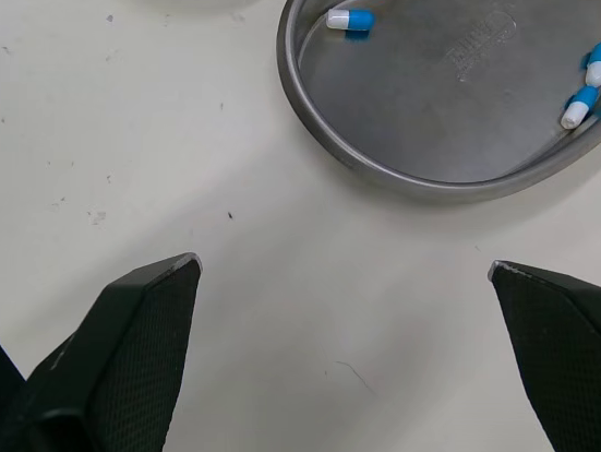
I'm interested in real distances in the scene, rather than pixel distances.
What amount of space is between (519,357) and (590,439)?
24mm

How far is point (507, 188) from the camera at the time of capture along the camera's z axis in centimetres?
14.8

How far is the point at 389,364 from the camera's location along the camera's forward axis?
5.94 inches

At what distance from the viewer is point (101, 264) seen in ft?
0.531

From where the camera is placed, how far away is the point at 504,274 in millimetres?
95

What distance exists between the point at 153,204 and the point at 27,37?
0.090 metres

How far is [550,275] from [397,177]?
7.5cm

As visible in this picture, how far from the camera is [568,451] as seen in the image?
69 mm

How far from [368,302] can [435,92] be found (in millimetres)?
92

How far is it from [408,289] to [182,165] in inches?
3.94

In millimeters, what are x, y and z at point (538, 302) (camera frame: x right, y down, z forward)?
(46, 15, 80)

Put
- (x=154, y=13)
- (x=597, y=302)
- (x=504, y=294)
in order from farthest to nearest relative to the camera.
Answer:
(x=154, y=13) → (x=504, y=294) → (x=597, y=302)

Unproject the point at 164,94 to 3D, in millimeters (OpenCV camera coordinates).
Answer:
(-56, -53, 176)

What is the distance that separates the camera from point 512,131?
175 mm

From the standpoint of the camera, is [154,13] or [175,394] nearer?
[175,394]

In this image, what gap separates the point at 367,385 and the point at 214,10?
165mm

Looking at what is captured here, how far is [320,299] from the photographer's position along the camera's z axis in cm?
15.8

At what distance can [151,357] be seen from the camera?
0.071m

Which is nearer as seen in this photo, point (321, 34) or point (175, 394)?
point (175, 394)

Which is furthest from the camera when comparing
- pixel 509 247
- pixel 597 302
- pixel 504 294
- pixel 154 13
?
pixel 154 13

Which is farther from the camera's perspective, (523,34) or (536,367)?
(523,34)

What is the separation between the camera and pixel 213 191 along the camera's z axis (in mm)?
168

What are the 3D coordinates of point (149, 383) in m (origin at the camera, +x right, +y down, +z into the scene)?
(-0.025, 0.026, 0.070)
